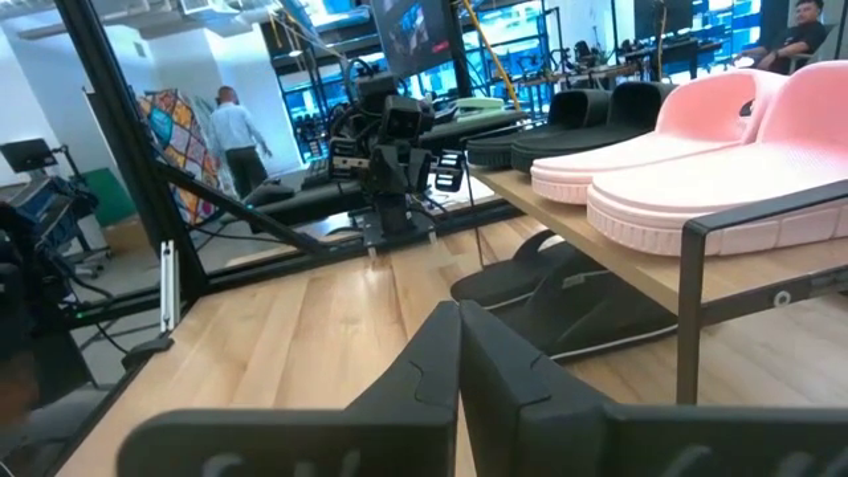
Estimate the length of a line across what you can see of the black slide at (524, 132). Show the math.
True size ≈ 16.1 cm
Edges: (467, 159), (608, 95)
Size in pixels = √((608 - 467)² + (159 - 95)²) = 155 px
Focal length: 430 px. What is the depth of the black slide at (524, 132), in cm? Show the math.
Distance from the camera = focal length × true size / size in pixels = 430 × 16.1 / 155 = 44.7 cm
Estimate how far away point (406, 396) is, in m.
0.060
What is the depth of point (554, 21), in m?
4.025
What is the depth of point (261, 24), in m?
3.921
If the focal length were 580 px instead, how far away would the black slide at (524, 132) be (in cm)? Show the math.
Distance from the camera = focal length × true size / size in pixels = 580 × 16.1 / 155 = 60.2 cm
